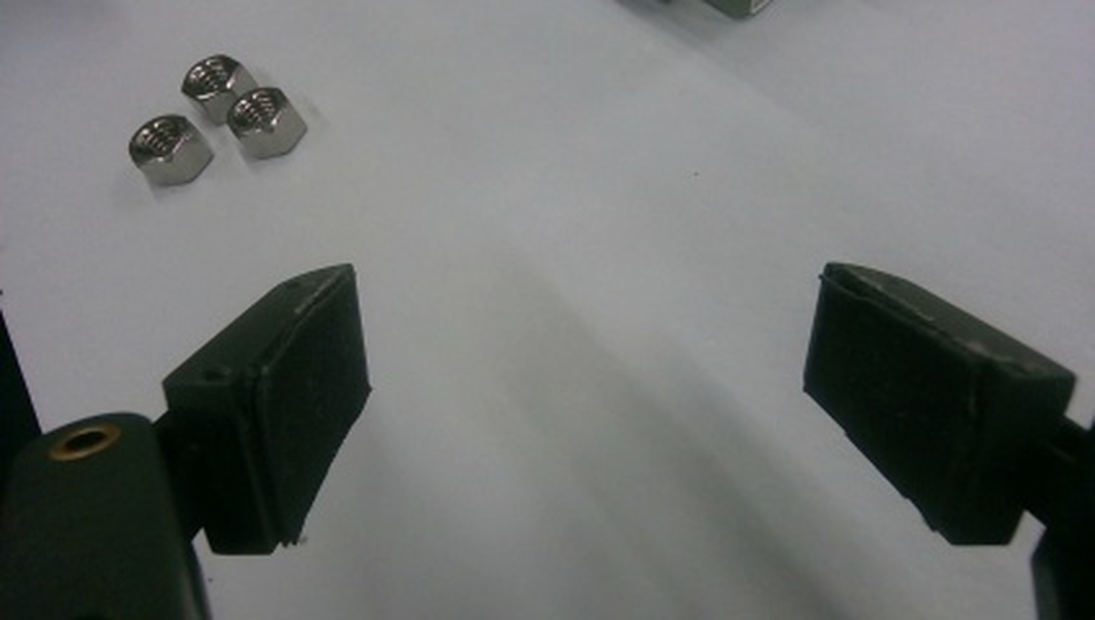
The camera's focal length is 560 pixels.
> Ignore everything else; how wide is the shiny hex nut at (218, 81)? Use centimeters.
It measures about 2.0 centimeters.
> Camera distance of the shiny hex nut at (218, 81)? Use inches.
That's 7.6 inches.
